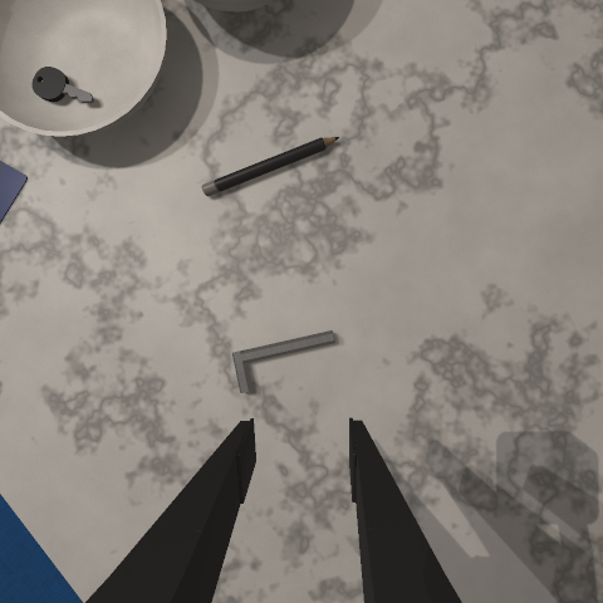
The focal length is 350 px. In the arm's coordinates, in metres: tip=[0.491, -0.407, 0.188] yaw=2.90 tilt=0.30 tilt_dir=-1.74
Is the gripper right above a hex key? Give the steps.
Hex key: at (275, 351)
Going straight down, the gripper lands at: (319, 383)
Offset right in the image ≈ -0.027 m
Offset up in the image ≈ 0.021 m
Image right, in the arm's axes = (cos(yaw), sin(yaw)) = (cos(2.90), sin(2.90)) = (-0.971, 0.239)
Image up, in the arm's axes = (-sin(yaw), cos(yaw)) = (-0.239, -0.971)
Move = offset right · image right + offset up · image up = -0.027 · (-0.971, 0.239) + 0.021 · (-0.239, -0.971) = (0.021, -0.027) m
Target = tip + move = (0.491, -0.407) + (0.021, -0.027) = (0.512, -0.434) m
Length of the move = √(0.021² + (-0.027)²) = 0.034 m
Lined up (within 0.02 m)? 0.034 ≥ 0.02, so no
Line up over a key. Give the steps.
Key: at (57, 86)
Going straight down, the gripper lands at: (319, 383)
Offset right in the image ≈ -0.171 m
Offset up in the image ≈ 0.195 m
Image right, in the arm's axes = (cos(yaw), sin(yaw)) = (cos(2.90), sin(2.90)) = (-0.971, 0.239)
Image up, in the arm's axes = (-sin(yaw), cos(yaw)) = (-0.239, -0.971)
Move = offset right · image right + offset up · image up = -0.171 · (-0.971, 0.239) + 0.195 · (-0.239, -0.971) = (0.119, -0.230) m
Target = tip + move = (0.491, -0.407) + (0.119, -0.230) = (0.610, -0.637) m
Length of the move = √(0.119² + (-0.230)²) = 0.259 m
Lined up already (within 0.02 m)? 0.259 ≥ 0.02, so no
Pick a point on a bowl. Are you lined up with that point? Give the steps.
Bowl: at (73, 45)
Going straight down, the gripper lands at: (319, 383)
Offset right in the image ≈ -0.166 m
Offset up in the image ≈ 0.228 m
Image right, in the arm's axes = (cos(yaw), sin(yaw)) = (cos(2.90), sin(2.90)) = (-0.971, 0.239)
Image up, in the arm's axes = (-sin(yaw), cos(yaw)) = (-0.239, -0.971)
Move = offset right · image right + offset up · image up = -0.166 · (-0.971, 0.239) + 0.228 · (-0.239, -0.971) = (0.107, -0.261) m
Target = tip + move = (0.491, -0.407) + (0.107, -0.261) = (0.598, -0.668) m
Length of the move = √(0.107² + (-0.261)²) = 0.282 m
Lined up (within 0.02 m)? 0.282 ≥ 0.02, so no
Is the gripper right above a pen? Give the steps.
Pen: at (268, 165)
Going straight down, the gripper lands at: (319, 383)
Offset right in the image ≈ -0.032 m
Offset up in the image ≈ 0.142 m
Image right, in the arm's axes = (cos(yaw), sin(yaw)) = (cos(2.90), sin(2.90)) = (-0.971, 0.239)
Image up, in the arm's axes = (-sin(yaw), cos(yaw)) = (-0.239, -0.971)
Move = offset right · image right + offset up · image up = -0.032 · (-0.971, 0.239) + 0.142 · (-0.239, -0.971) = (-0.003, -0.146) m
Target = tip + move = (0.491, -0.407) + (-0.003, -0.146) = (0.488, -0.553) m
Length of the move = √((-0.003)² + (-0.146)²) = 0.146 m
Lined up (within 0.02 m)? 0.146 ≥ 0.02, so no
